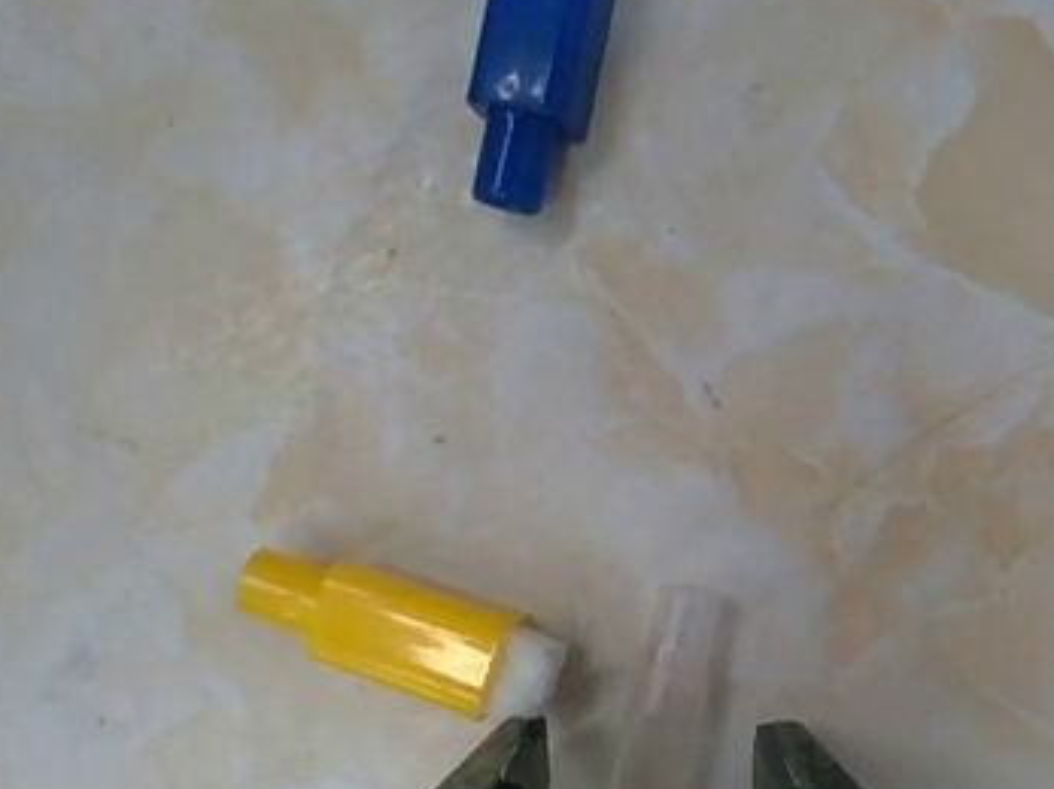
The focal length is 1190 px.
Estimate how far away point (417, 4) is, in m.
0.152
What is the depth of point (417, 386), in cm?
15.5
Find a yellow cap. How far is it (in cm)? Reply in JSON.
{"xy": [429, 641], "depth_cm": 14.6}
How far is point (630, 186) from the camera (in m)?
0.150
